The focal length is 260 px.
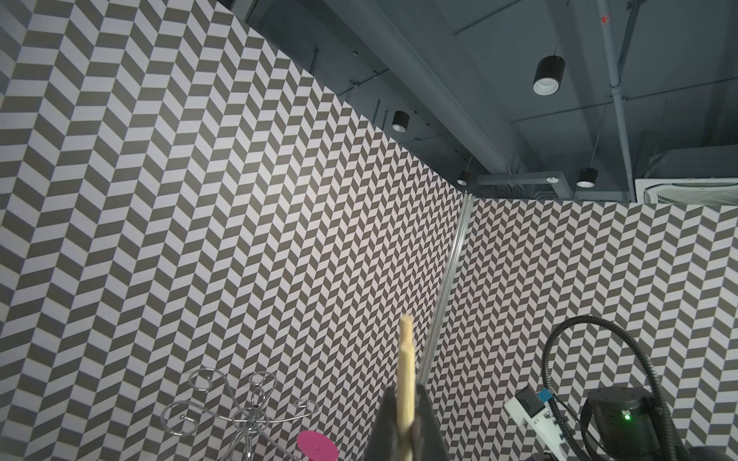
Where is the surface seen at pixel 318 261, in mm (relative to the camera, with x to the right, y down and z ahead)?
(-171, 32, 607)

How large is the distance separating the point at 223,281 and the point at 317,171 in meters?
0.284

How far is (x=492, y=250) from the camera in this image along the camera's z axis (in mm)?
807

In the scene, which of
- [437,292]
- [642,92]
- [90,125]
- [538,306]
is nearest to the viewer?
[90,125]

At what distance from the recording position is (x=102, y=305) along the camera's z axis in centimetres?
38.1

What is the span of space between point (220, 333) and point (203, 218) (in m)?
0.205

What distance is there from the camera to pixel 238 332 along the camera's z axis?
1.677ft

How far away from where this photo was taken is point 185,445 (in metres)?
0.476

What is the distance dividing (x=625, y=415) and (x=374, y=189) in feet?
1.963

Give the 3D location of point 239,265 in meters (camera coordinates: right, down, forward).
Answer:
(-0.293, 0.033, 0.495)

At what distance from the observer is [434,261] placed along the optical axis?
35.55 inches

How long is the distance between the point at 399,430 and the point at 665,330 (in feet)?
2.427

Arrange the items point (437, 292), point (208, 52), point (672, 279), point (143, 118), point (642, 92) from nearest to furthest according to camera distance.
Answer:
point (143, 118), point (208, 52), point (672, 279), point (437, 292), point (642, 92)

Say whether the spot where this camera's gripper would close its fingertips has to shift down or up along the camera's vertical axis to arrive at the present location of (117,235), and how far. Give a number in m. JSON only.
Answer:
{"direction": "up", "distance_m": 0.068}

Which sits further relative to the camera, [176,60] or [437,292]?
[437,292]

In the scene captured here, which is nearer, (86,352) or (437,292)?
(86,352)

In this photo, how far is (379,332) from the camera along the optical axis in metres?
0.763

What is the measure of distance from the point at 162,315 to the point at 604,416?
0.640m

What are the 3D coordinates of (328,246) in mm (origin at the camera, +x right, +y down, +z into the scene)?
(-149, -2, 620)

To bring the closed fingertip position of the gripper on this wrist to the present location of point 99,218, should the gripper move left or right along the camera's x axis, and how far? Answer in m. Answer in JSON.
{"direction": "left", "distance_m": 0.415}

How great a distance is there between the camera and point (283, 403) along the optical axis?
0.596 metres

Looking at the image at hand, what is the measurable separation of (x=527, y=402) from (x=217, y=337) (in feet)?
1.751

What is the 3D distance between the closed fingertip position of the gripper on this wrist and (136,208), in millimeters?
497

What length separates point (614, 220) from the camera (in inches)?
25.76

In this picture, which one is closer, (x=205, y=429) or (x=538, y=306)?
(x=205, y=429)

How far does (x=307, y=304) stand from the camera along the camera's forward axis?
604 mm

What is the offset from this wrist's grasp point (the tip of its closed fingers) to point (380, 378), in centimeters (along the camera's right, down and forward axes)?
(-3.4, 32.7, 69.9)
